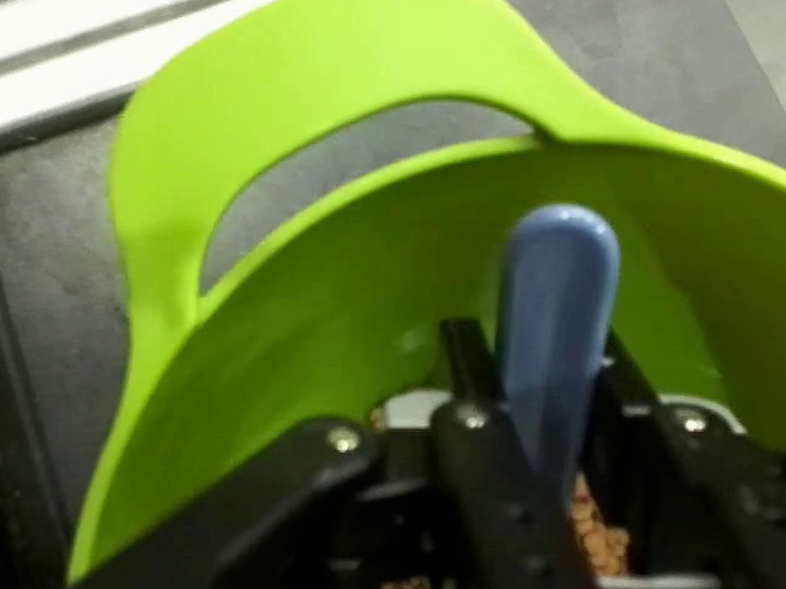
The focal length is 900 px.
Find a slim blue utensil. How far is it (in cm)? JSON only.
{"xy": [563, 249], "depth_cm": 14.2}
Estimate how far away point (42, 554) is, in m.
0.239
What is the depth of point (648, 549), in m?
0.128
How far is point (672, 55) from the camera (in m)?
0.303
